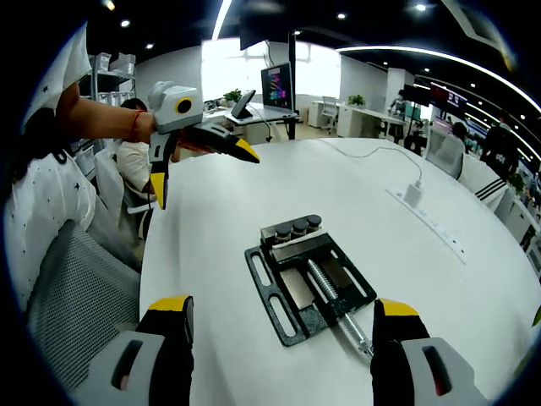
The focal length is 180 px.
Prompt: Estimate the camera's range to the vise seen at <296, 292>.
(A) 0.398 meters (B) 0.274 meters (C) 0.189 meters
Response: C

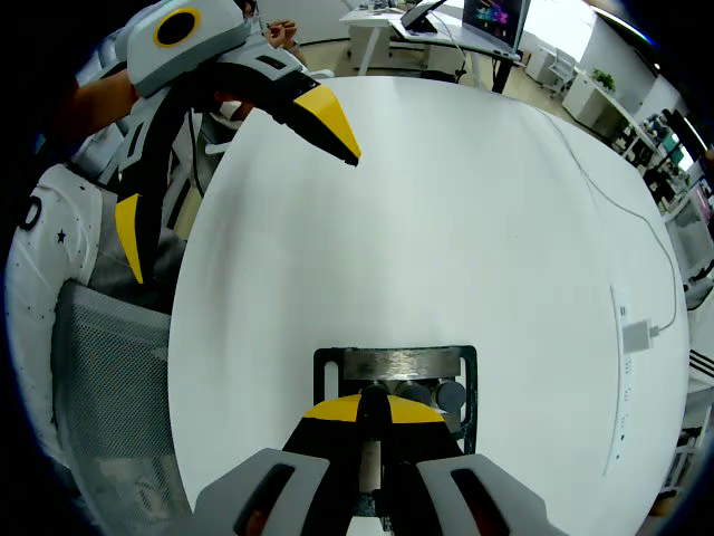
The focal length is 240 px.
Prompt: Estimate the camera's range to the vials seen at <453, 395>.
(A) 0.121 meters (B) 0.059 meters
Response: A

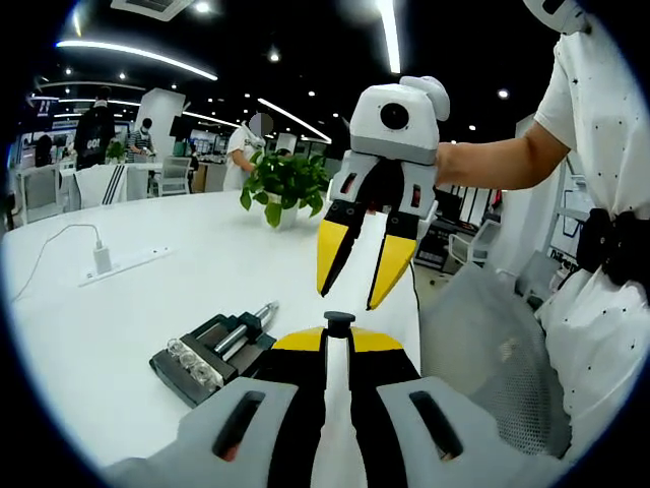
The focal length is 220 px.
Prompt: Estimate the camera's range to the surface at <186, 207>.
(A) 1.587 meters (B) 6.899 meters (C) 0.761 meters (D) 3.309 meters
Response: C

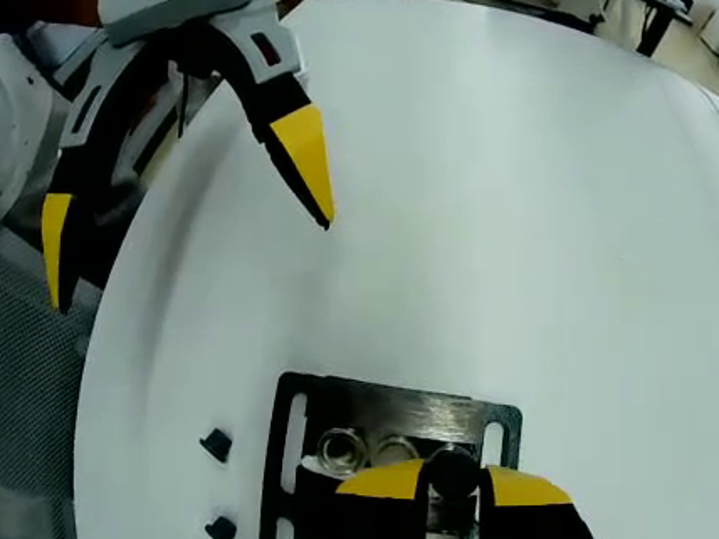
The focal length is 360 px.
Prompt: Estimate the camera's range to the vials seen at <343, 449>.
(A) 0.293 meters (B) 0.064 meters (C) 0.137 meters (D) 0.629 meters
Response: C

